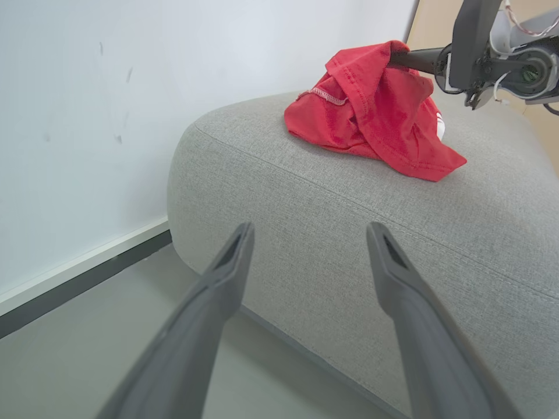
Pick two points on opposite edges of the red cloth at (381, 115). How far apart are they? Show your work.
Real size ~ 12.9 cm
Opposite edges: (368, 157), (405, 45)
Apparent size = sqrt((405 - 368)**2 + (157 - 45)**2) = 118 px
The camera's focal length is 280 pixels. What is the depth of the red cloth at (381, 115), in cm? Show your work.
Distance = focal length * real size / apparent size = 280 * 12.9 / 118 = 30.6 cm
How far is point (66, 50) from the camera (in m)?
0.326
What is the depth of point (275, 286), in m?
0.350
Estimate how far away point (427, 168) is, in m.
0.301
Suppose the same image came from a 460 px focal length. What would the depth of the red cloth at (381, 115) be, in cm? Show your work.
Distance = focal length * real size / apparent size = 460 * 12.9 / 118 = 50.3 cm
